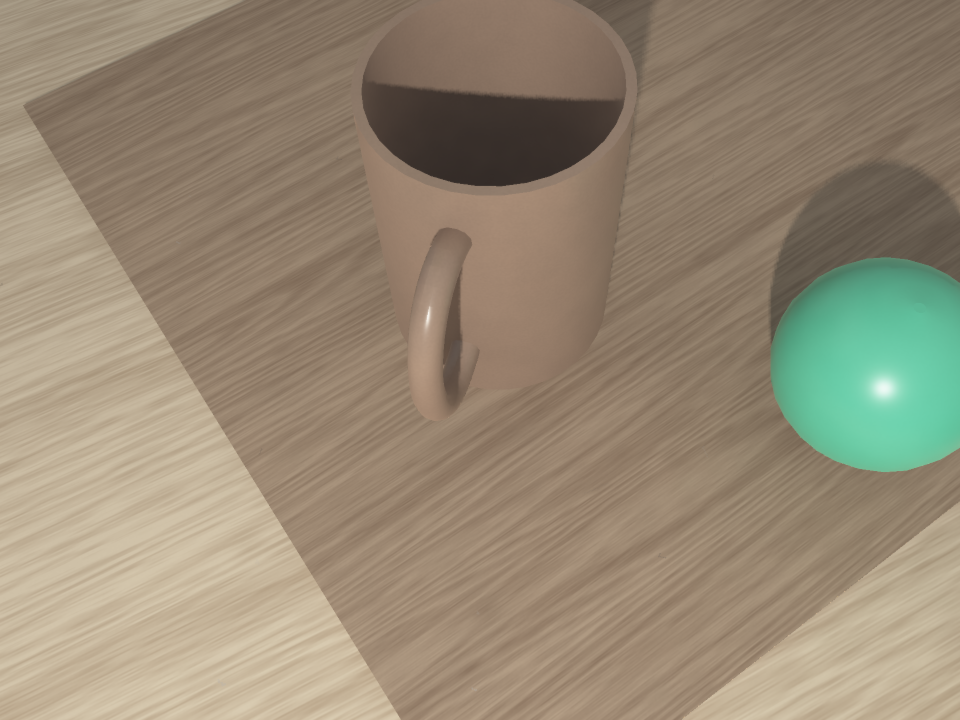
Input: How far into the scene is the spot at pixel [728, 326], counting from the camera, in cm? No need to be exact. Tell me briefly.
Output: 35 centimetres.
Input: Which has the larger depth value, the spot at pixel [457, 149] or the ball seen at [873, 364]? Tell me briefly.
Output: The spot at pixel [457, 149] is farther.
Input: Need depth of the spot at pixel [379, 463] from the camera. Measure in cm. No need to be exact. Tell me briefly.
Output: Roughly 33 centimetres.
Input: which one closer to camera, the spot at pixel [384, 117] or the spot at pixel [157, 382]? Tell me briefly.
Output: That's the spot at pixel [384, 117].
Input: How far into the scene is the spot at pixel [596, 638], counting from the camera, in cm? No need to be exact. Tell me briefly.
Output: 30 centimetres.
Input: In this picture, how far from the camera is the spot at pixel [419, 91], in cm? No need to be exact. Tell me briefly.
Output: Close to 30 centimetres.
